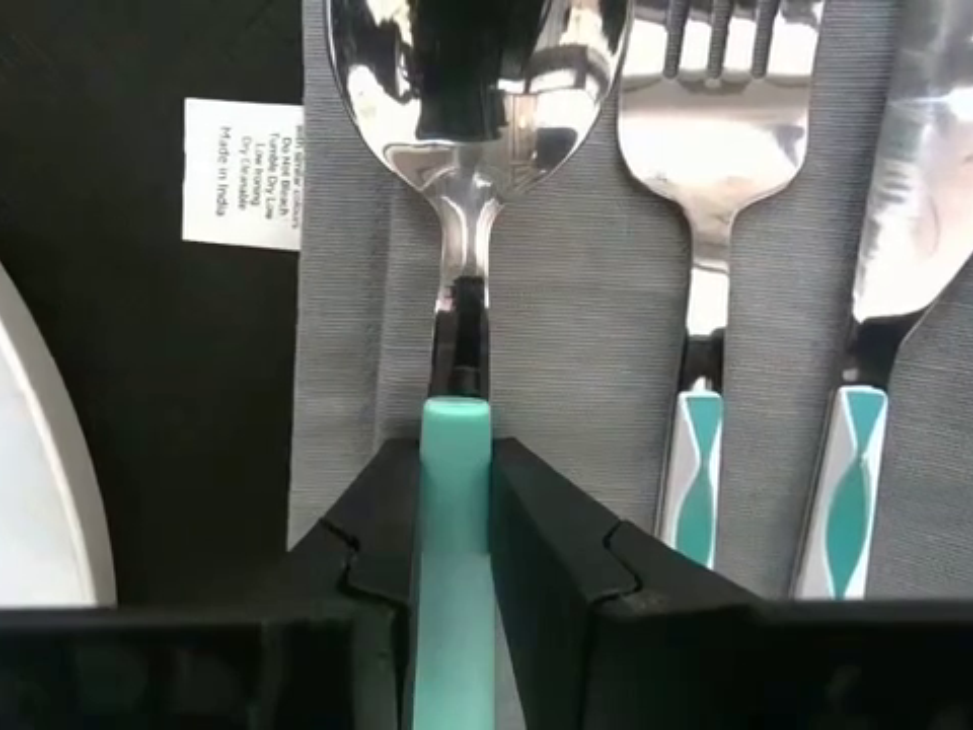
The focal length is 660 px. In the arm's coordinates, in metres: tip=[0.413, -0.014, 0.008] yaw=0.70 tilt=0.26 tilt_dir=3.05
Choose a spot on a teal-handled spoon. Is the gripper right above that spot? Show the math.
Teal-handled spoon: pixel (459, 122)
Where the gripper would land: (466, 477)
Gap right in the picture ≈ -0.002 m
Gap up in the picture ≈ 0.055 m
Picture right, in the arm's axes = (cos(yaw), sin(yaw)) = (cos(0.70), sin(0.70)) = (0.765, 0.644)
Picture up, in the arm's axes = (-sin(yaw), cos(yaw)) = (-0.644, 0.765)
Move = gap right × picture right + gap up × picture up = -0.002 × (0.765, 0.644) + 0.055 × (-0.644, 0.765) = (-0.037, 0.041) m
Target = tip + move = (0.413, -0.014) + (-0.037, 0.041) = (0.376, 0.027) m
Distance to move = √((-0.037)² + 0.041²) = 0.055 m
Lined up (within 0.02 m)? 0.055 ≥ 0.02, so no
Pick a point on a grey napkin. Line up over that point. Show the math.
Grey napkin: pixel (570, 305)
Where the gripper would land: (466, 477)
Gap right in the picture ≈ 0.016 m
Gap up in the picture ≈ 0.028 m
Picture right, in the arm's axes = (cos(yaw), sin(yaw)) = (cos(0.70), sin(0.70)) = (0.765, 0.644)
Picture up, in the arm's axes = (-sin(yaw), cos(yaw)) = (-0.644, 0.765)
Move = gap right × picture right + gap up × picture up = 0.016 × (0.765, 0.644) + 0.028 × (-0.644, 0.765) = (-0.006, 0.032) m
Target = tip + move = (0.413, -0.014) + (-0.006, 0.032) = (0.407, 0.018) m
Distance to move = √((-0.006)² + 0.032²) = 0.033 m
Already lined up (within 0.02 m)? 0.033 ≥ 0.02, so no
